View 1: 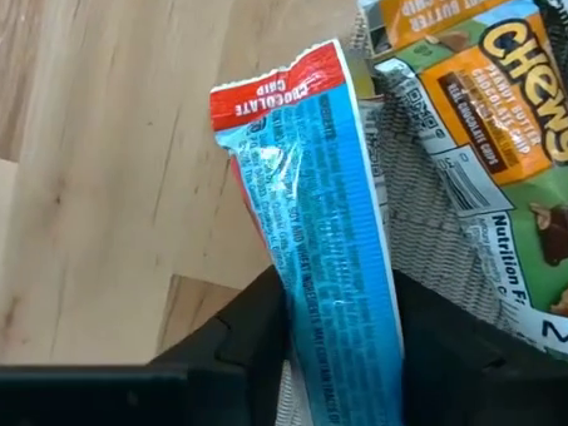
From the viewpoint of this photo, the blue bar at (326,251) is 78 millimetres away.
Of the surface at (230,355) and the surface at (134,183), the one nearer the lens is the surface at (230,355).
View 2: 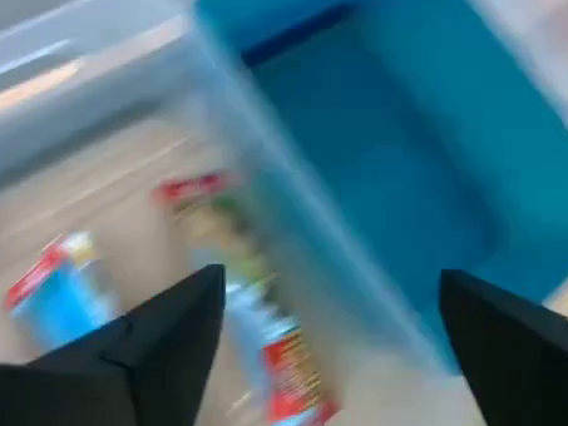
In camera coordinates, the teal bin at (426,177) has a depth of 241 millimetres.
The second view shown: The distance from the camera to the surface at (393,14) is 228 millimetres.
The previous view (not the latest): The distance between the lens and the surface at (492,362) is 58 millimetres.
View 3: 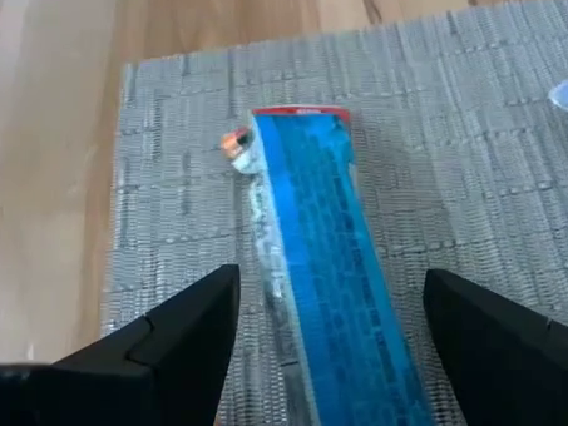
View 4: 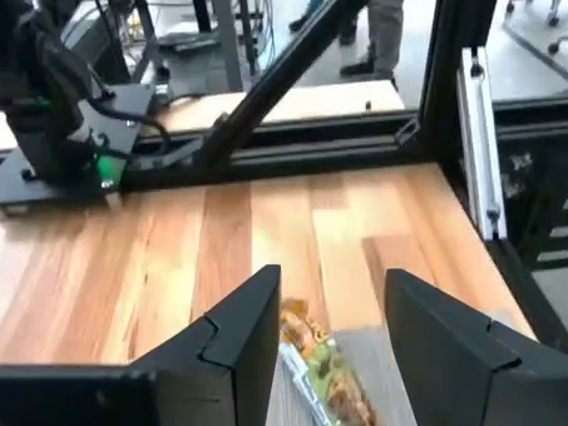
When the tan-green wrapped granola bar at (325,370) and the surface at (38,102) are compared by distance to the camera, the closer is the tan-green wrapped granola bar at (325,370).
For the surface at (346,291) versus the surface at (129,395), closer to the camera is the surface at (129,395).
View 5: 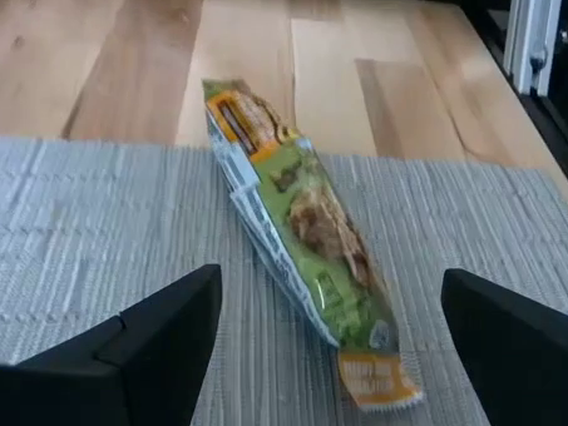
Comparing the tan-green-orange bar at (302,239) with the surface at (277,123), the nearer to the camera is the tan-green-orange bar at (302,239).
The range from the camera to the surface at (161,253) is 143 millimetres.
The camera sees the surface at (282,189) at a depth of 124 millimetres.
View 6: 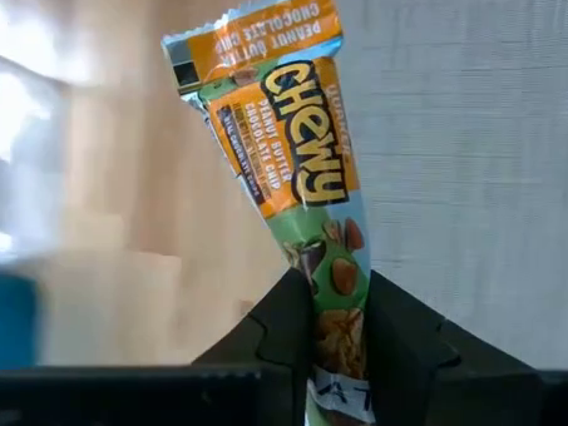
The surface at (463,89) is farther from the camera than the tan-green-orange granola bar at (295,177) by 120 millimetres.
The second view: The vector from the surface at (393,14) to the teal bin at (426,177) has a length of 95 millimetres.
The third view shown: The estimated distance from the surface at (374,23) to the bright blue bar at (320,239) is 93 millimetres.
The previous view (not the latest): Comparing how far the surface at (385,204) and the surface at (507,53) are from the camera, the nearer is the surface at (385,204).
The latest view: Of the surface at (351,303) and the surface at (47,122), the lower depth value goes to the surface at (351,303).
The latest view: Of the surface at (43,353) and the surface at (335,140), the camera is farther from the surface at (43,353).
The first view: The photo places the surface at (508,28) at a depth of 83 millimetres.
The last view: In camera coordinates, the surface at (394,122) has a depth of 220 millimetres.
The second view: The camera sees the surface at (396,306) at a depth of 146 millimetres.
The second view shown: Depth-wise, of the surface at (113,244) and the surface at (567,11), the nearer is the surface at (113,244).
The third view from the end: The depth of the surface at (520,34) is 2483 millimetres.
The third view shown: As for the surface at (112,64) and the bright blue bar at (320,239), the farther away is the surface at (112,64).
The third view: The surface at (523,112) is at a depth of 127 millimetres.
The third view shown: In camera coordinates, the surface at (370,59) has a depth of 144 millimetres.
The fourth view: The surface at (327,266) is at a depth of 313 millimetres.
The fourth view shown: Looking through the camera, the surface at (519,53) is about 2359 millimetres away.
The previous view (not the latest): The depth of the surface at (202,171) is 170 millimetres.
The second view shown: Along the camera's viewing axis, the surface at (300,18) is 231 millimetres out.
